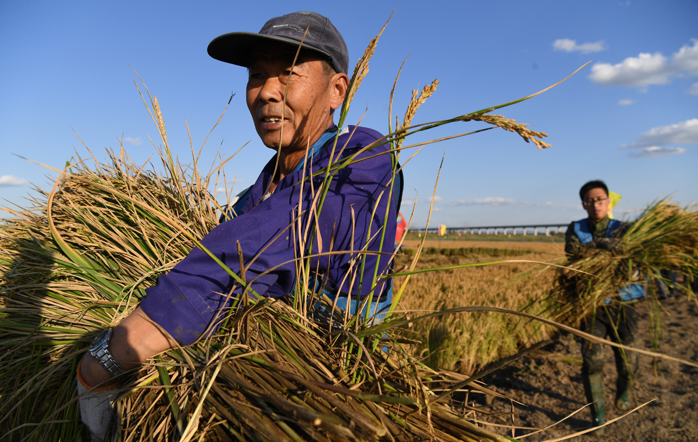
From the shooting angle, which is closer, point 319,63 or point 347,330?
point 347,330

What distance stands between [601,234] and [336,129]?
4096mm

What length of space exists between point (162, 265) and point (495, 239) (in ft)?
129

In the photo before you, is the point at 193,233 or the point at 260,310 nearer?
the point at 260,310

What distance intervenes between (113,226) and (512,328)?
5.09 m

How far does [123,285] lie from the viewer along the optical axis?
49.5 inches

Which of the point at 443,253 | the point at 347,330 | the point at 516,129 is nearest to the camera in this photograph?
the point at 516,129

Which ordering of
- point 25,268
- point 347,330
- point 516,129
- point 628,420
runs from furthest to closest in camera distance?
1. point 628,420
2. point 25,268
3. point 347,330
4. point 516,129

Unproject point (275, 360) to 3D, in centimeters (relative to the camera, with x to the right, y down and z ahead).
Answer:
(-19, 36, 97)

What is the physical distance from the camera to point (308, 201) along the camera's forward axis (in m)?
1.11

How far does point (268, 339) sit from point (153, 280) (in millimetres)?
505

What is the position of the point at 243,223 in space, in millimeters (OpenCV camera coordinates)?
(-295, 7, 1039)

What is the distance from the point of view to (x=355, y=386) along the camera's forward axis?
2.76ft

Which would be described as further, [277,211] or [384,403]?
[277,211]

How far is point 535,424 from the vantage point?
364cm

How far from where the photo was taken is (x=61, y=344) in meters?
1.18

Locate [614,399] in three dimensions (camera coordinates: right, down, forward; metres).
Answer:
(3.01, 2.03, 4.22)

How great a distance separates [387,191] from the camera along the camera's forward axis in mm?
1225

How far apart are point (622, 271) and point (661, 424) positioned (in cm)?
146

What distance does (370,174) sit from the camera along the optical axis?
1.17 metres

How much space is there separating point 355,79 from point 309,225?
0.44 metres

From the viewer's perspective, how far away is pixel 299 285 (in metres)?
1.09

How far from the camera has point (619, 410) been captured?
3.98 m
